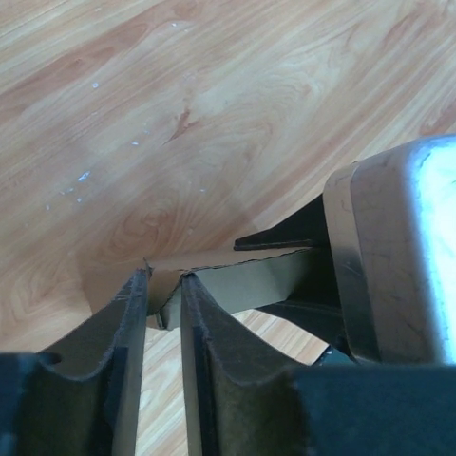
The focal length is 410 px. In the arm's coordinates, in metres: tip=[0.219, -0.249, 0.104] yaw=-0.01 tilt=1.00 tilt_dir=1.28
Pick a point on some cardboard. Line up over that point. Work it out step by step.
Cardboard: pixel (250, 279)
Where the gripper would land: (96, 268)
Offset right in the image ≈ 0.046 m
Offset up in the image ≈ -0.002 m
Image right, in the arm's axes = (cos(yaw), sin(yaw)) = (cos(-0.01), sin(-0.01)) = (1.000, -0.010)
Image up, in the arm's axes = (-sin(yaw), cos(yaw)) = (0.010, 1.000)
Move = offset right × image right + offset up × image up = 0.046 × (1.000, -0.010) + (-0.002) × (0.010, 1.000) = (0.046, -0.002) m
Goal = tip + move = (0.219, -0.249) + (0.046, -0.002) = (0.265, -0.251) m
Length of the move = √(0.046² + (-0.002)²) = 0.046 m
Lined up already (within 0.02 m)? 0.046 ≥ 0.02, so no
